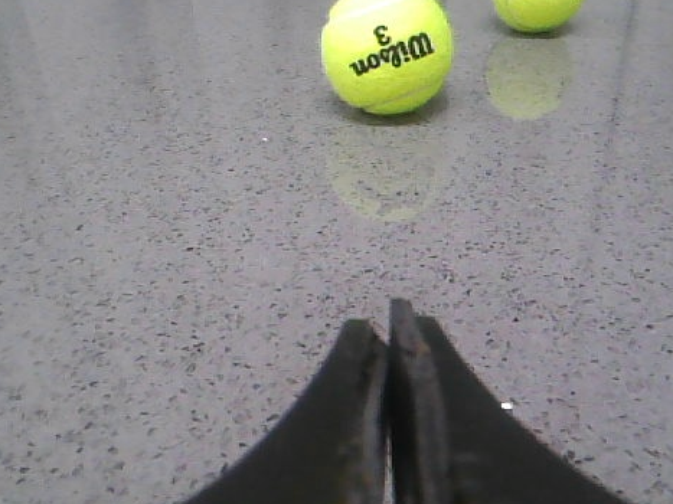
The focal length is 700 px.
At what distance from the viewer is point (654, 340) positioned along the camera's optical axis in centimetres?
21.4

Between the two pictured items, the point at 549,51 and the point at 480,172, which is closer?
the point at 480,172

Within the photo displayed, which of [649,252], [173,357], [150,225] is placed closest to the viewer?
[173,357]

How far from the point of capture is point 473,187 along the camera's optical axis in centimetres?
30.3

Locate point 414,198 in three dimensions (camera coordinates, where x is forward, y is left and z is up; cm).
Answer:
(29.8, -3.3, 2.3)

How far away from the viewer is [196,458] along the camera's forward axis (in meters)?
0.188

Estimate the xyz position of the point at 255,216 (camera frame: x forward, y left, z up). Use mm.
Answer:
(291, 33, 15)

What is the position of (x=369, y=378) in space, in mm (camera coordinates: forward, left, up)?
(99, -5, -17)

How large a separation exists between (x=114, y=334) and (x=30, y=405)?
33 millimetres

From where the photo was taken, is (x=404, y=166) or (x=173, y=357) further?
(x=404, y=166)

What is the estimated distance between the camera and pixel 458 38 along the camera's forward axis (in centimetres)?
49.5

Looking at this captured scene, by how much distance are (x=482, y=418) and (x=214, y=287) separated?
0.176 metres

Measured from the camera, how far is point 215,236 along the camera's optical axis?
0.278 meters

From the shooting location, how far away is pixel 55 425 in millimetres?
201

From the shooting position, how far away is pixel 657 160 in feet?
1.040

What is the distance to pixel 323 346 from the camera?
0.723 feet

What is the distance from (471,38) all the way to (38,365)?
37.8 cm

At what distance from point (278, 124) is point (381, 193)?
94mm

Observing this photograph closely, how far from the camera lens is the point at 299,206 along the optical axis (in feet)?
0.972

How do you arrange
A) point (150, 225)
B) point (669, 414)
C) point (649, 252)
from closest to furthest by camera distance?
point (669, 414) → point (649, 252) → point (150, 225)

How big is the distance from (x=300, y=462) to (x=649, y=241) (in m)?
0.222

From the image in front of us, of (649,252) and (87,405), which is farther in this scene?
(649,252)

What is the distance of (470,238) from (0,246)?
17.9cm
